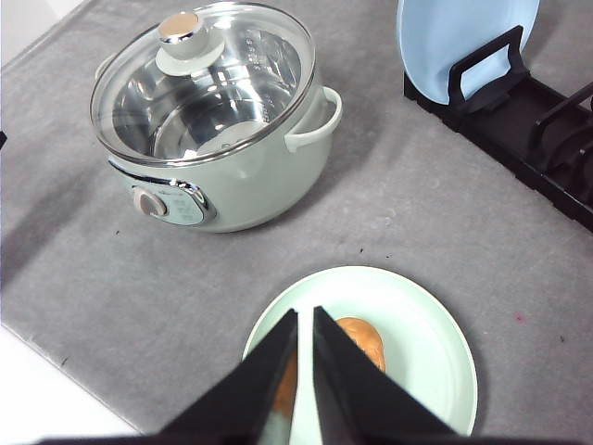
**Can you measure the surface at [320, 61] to the surface at [498, 263]? Round it. Answer in a sentence.**
It's about 0.39 metres.

**Can you measure the surface at [76, 351] to the surface at [328, 77]? Round it. Answer in a sentence.**
It's about 0.47 metres.

**Can you measure the surface at [263, 154] to the surface at [368, 379]? Round it. Answer in a sentence.**
It's about 0.32 metres.

**Need depth of the surface at [263, 154] from the camera. Round it. Answer in a sentence.**
The depth is 0.39 metres.

